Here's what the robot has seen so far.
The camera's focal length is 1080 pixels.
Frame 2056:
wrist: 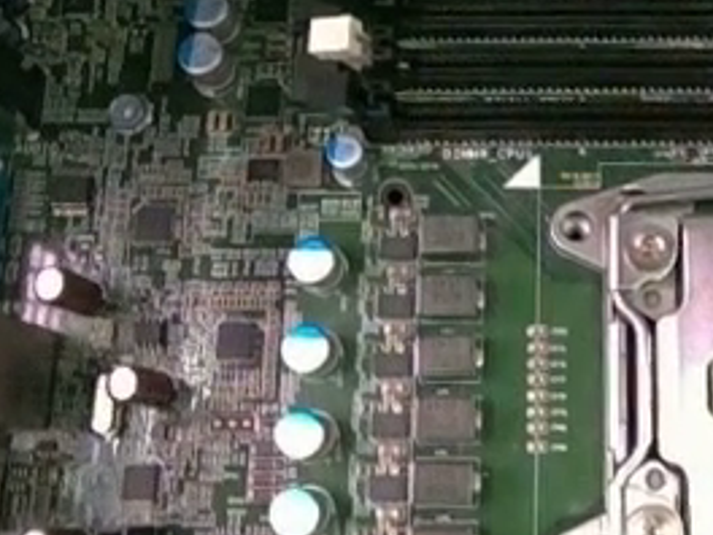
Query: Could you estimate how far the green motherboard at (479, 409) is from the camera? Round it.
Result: Roughly 7 inches
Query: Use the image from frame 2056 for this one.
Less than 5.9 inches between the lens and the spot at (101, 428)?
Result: No
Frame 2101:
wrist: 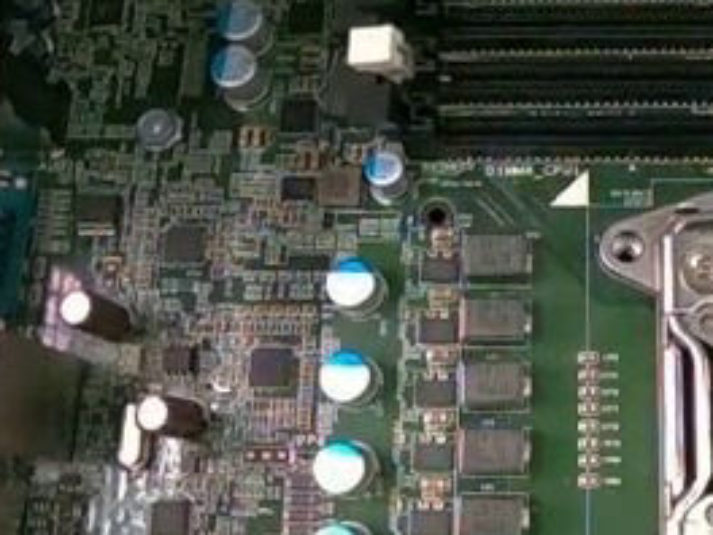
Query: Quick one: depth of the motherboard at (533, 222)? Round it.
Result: Roughly 7 inches
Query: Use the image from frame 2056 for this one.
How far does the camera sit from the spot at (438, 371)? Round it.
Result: Roughly 7 inches
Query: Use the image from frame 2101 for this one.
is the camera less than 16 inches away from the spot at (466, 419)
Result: Yes
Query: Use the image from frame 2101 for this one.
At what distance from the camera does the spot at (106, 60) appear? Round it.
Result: Roughly 8 inches
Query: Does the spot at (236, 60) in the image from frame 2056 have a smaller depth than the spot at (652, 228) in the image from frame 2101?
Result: No
